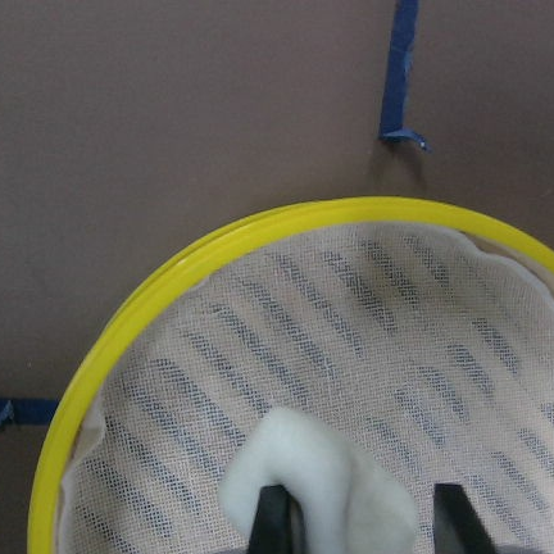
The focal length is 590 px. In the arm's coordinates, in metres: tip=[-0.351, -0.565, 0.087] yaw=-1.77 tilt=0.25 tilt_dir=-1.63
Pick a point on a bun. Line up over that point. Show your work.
Bun: pixel (344, 493)
Where the gripper would land: (353, 513)
Gap right in the picture: about -0.004 m
Gap up in the picture: about 0.007 m
Picture right, in the arm's axes = (cos(yaw), sin(yaw)) = (cos(-1.77), sin(-1.77)) = (-0.198, -0.980)
Picture up, in the arm's axes = (-sin(yaw), cos(yaw)) = (0.980, -0.198)
Move = gap right * picture right + gap up * picture up = -0.004 * (-0.198, -0.980) + 0.007 * (0.980, -0.198) = (0.008, 0.003) m
New position = tip + move = (-0.351, -0.565) + (0.008, 0.003) = (-0.343, -0.562) m
Distance to move = sqrt(0.008^2 + 0.003^2) = 0.009 m
Lined up already (within 0.02 m)? 0.009 < 0.02, so yes
